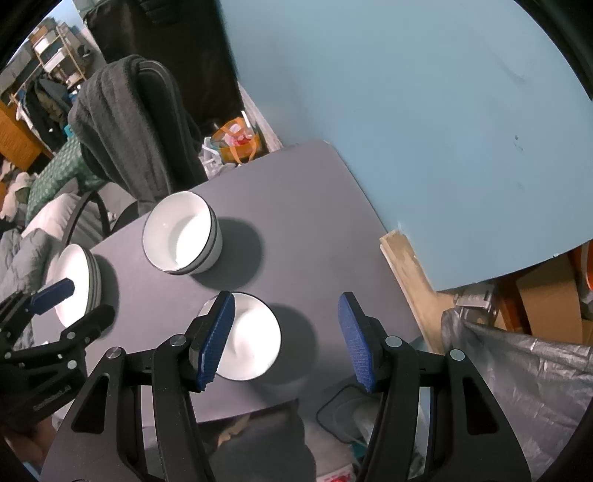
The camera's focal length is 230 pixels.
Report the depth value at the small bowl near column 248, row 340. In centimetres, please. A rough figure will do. 28 cm.
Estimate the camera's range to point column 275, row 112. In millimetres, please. 585 mm.
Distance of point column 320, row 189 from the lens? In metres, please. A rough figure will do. 0.34 m.
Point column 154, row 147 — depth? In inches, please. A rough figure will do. 16 in.
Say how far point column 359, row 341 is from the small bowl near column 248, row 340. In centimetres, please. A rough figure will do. 23 cm.
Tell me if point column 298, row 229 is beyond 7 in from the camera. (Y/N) Y.
